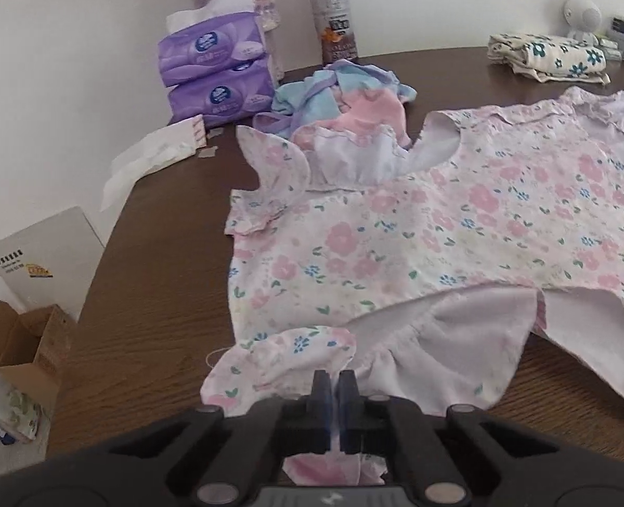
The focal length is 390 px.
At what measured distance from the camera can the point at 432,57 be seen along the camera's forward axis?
0.582 metres

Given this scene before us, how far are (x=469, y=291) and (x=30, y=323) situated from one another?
130.3 centimetres

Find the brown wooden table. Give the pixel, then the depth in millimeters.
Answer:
(151,307), 261 millimeters

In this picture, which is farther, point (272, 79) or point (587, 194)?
point (272, 79)

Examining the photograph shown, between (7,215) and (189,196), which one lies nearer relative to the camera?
(189,196)

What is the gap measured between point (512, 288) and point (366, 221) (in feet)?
0.366

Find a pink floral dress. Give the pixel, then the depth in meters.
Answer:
(463, 218), 0.256 meters

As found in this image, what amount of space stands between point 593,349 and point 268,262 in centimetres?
20.7

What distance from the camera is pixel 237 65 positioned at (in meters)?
0.447

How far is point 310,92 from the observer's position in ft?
1.400

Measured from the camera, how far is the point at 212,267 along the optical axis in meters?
0.278

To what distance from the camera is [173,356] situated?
22.4 centimetres

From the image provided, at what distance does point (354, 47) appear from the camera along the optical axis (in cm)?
59.8

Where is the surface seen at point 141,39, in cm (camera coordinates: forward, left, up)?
(58.9, 31.9, 40.4)

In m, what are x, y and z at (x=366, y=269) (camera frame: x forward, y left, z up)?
(0.234, -0.033, -0.010)

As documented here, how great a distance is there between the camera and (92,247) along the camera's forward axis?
0.883m

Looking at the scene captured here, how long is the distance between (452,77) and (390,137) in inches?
10.95

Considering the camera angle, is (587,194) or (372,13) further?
(372,13)

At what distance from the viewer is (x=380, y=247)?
0.799 feet
